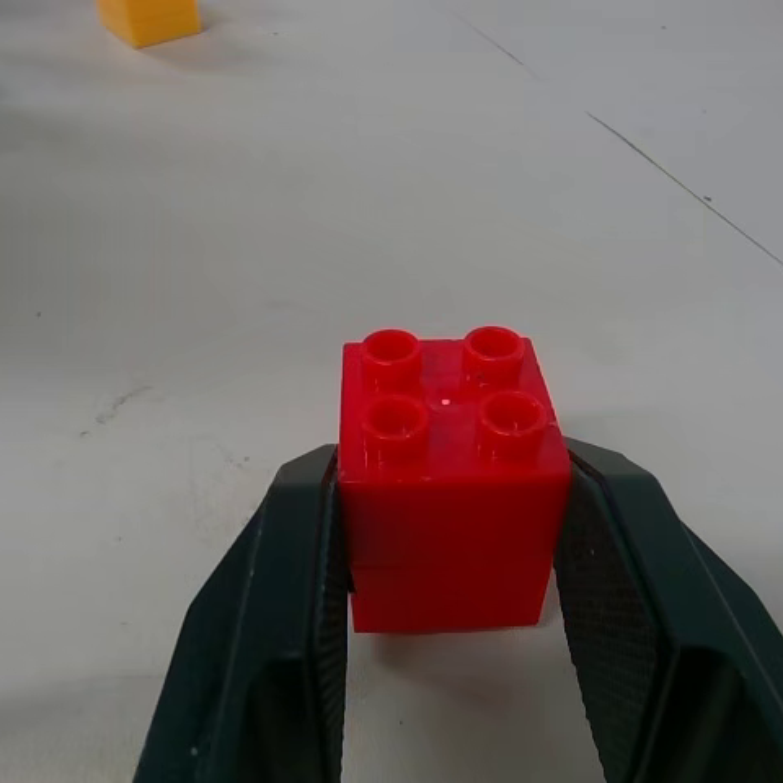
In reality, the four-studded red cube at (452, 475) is 27 mm wide.
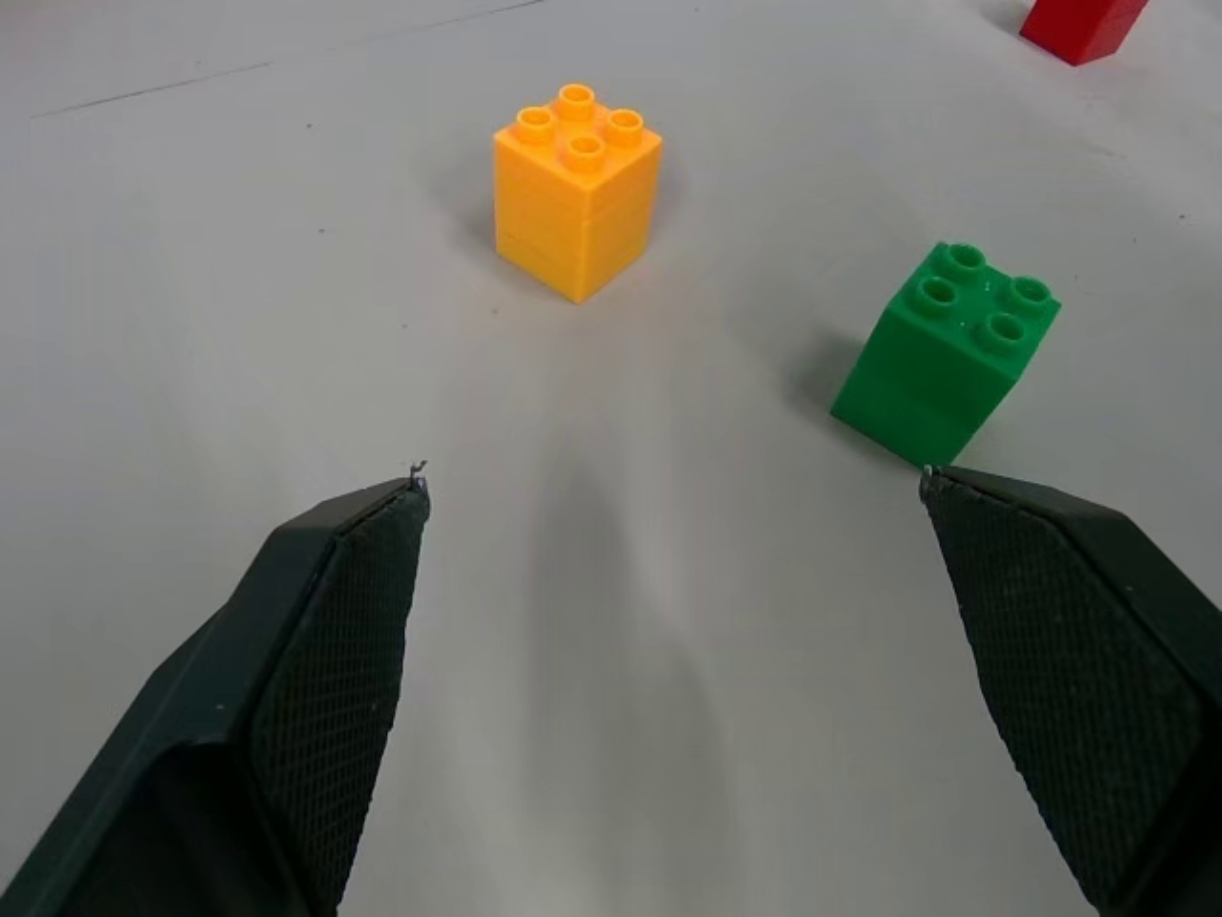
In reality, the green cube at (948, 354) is 30 mm wide.
